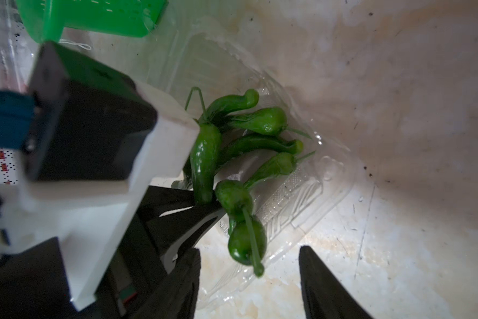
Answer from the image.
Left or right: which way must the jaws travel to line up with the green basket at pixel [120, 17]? left
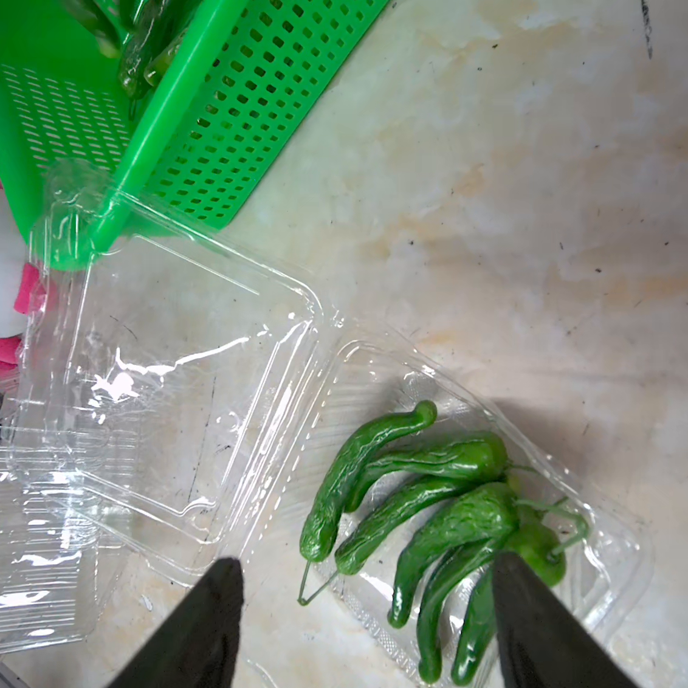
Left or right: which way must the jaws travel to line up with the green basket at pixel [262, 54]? left
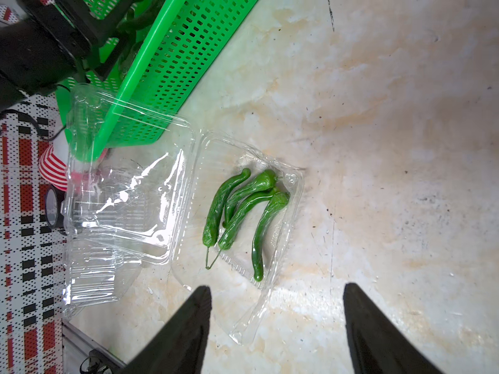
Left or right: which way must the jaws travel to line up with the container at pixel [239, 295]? left
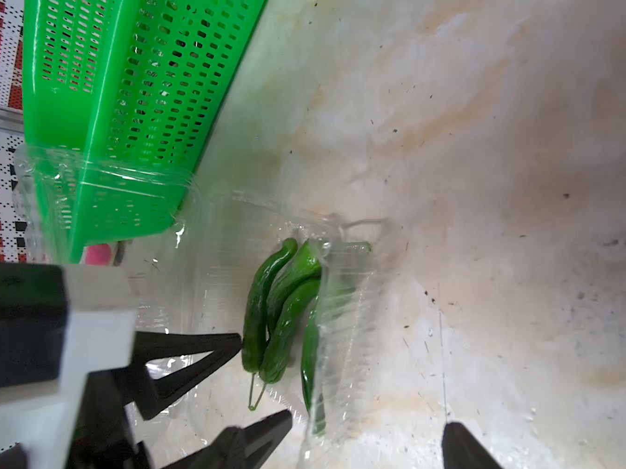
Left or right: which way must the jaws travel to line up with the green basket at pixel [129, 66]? left
